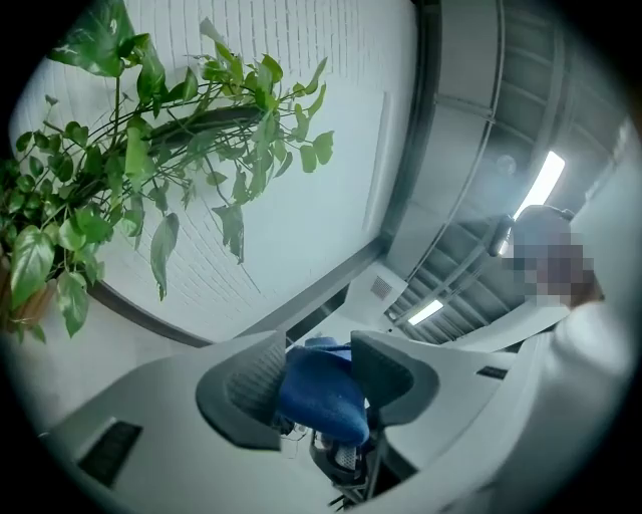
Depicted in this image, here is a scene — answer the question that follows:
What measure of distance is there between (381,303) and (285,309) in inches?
84.31

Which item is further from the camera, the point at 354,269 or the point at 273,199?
the point at 354,269

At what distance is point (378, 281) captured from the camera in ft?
9.275

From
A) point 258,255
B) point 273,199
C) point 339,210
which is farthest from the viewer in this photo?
point 339,210

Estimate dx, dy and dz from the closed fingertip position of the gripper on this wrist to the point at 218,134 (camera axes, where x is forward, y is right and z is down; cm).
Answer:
(26.0, -34.5, -45.7)

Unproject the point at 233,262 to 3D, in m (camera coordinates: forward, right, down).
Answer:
(1.145, -0.701, 0.065)

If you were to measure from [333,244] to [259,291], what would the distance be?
42.76 inches

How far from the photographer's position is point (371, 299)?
329.6 cm

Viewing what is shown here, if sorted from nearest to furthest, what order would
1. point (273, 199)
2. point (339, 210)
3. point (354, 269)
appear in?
1. point (273, 199)
2. point (339, 210)
3. point (354, 269)

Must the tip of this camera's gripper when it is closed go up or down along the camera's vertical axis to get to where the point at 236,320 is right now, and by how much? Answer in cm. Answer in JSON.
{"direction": "down", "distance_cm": 74.5}

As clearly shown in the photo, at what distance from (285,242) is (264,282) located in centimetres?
50.9

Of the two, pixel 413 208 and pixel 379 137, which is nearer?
pixel 379 137

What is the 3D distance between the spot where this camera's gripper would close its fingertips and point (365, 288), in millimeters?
3387

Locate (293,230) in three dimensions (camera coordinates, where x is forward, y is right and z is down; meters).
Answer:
(1.376, -0.235, -0.224)

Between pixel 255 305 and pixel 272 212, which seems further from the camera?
pixel 255 305

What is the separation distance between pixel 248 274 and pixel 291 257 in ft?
1.555

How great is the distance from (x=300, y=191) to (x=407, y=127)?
1784mm

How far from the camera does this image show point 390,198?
2.307m

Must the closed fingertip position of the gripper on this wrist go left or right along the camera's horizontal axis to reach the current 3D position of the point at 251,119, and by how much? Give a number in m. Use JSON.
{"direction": "left", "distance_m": 0.246}

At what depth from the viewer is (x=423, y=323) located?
10.198 feet

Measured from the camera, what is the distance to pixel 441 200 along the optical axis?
1.492 meters

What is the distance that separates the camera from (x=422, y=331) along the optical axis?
3.246 metres

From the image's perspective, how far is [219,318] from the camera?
4.588 ft

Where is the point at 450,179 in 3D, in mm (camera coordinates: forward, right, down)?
(1280, 1485, -850)

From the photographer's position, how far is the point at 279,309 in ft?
6.723

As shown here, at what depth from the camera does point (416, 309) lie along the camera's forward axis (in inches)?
120.06

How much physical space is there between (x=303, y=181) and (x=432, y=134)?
5.071 ft
